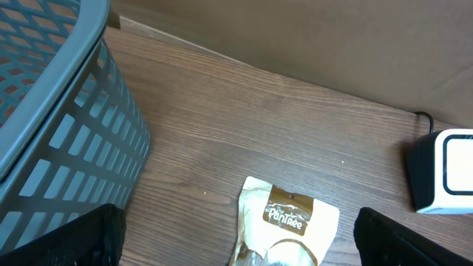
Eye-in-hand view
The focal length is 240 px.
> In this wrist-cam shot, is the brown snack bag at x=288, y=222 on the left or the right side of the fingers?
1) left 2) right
2
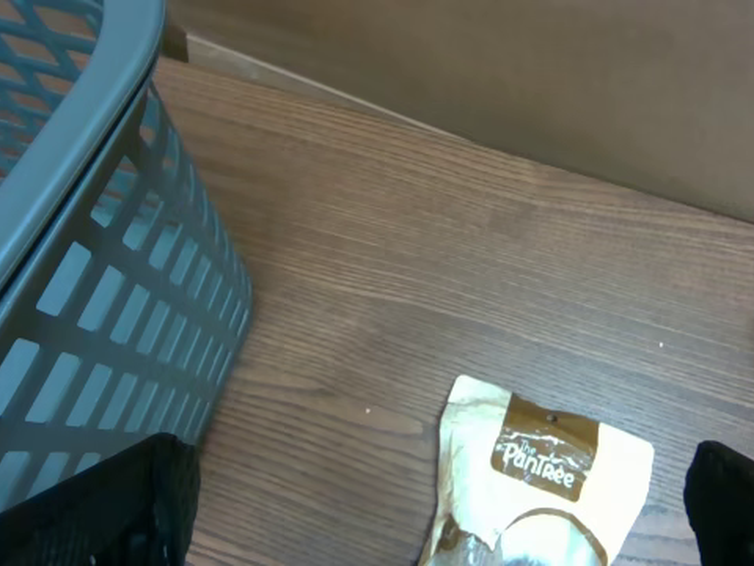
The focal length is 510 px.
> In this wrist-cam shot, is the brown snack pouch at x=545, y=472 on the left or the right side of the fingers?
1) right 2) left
1
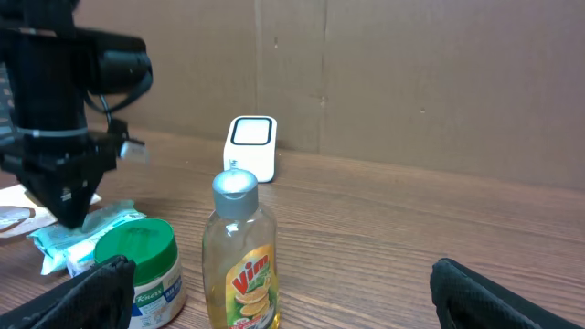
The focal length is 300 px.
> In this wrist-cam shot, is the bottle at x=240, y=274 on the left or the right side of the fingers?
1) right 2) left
2
